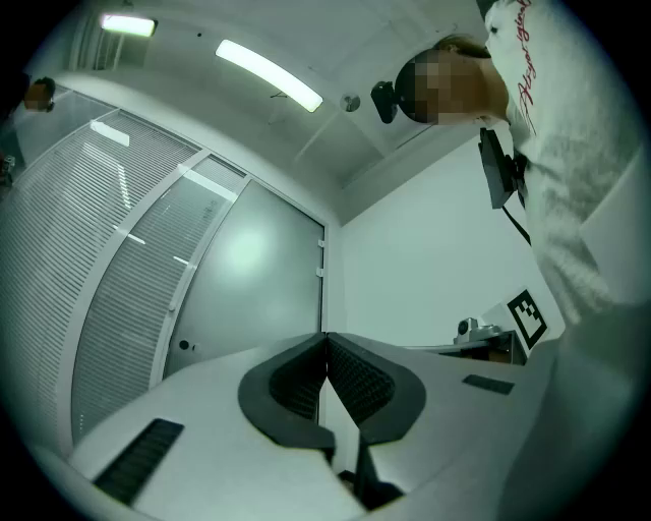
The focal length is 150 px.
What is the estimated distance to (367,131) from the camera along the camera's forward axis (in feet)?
5.573

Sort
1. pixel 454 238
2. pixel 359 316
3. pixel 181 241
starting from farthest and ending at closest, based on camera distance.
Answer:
pixel 359 316
pixel 454 238
pixel 181 241

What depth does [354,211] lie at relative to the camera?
7.110ft

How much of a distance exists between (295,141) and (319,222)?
155.4 centimetres

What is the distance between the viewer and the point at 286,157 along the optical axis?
174.3cm

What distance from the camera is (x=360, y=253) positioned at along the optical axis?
142.5cm

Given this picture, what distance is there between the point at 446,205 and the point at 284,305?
1356mm

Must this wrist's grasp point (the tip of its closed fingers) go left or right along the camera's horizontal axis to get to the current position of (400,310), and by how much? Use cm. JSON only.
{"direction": "right", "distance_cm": 49.7}

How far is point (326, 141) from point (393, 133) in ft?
3.320

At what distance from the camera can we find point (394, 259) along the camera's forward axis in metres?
1.127

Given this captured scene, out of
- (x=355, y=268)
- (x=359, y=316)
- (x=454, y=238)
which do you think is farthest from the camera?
(x=355, y=268)

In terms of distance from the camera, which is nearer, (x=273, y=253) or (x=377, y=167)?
(x=273, y=253)

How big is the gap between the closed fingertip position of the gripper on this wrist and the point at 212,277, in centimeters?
85.7

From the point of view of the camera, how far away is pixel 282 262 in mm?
1073

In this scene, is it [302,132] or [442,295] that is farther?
[302,132]

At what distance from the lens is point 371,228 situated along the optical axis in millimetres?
1446

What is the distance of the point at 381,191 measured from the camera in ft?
6.387

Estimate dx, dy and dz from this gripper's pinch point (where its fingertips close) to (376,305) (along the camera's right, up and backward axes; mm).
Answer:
(380, -297, -971)

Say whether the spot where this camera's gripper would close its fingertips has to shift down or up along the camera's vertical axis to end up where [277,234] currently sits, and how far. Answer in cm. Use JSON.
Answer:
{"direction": "up", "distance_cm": 24.0}

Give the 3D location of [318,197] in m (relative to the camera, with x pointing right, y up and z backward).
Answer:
(-0.070, 0.748, -1.811)

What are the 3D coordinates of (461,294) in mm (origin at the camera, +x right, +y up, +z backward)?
(774, -204, -690)

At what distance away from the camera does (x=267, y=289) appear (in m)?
0.907

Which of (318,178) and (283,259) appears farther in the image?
(318,178)

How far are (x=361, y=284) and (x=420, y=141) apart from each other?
7.430 feet

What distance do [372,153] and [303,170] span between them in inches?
48.13

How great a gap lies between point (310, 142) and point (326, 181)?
0.802 metres

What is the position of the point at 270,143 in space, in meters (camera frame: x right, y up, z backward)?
(-0.695, 1.466, -1.634)
